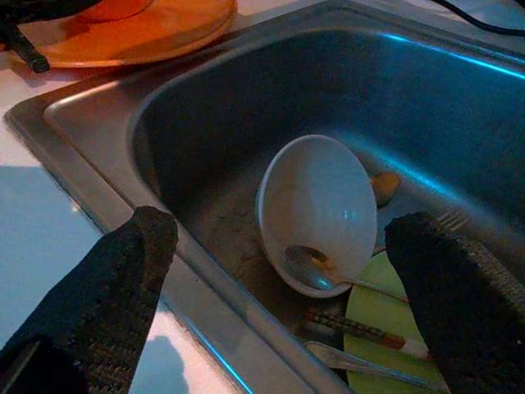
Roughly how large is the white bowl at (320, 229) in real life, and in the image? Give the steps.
Physical size ≈ 16.4 cm
Opposite edges: (299, 137), (336, 295)
Size in the image = √((336 - 299)² + (295 - 137)²) = 162 px
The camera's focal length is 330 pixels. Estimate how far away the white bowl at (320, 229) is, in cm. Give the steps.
Depth = focal length × physical size / size in the image = 330 × 16.4 / 162 = 33.4 cm
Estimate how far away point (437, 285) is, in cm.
8.0
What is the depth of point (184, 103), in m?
0.30
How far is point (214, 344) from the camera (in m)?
0.14
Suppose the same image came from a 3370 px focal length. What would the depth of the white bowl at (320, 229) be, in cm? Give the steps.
Depth = focal length × physical size / size in the image = 3370 × 16.4 / 162 = 341.2 cm
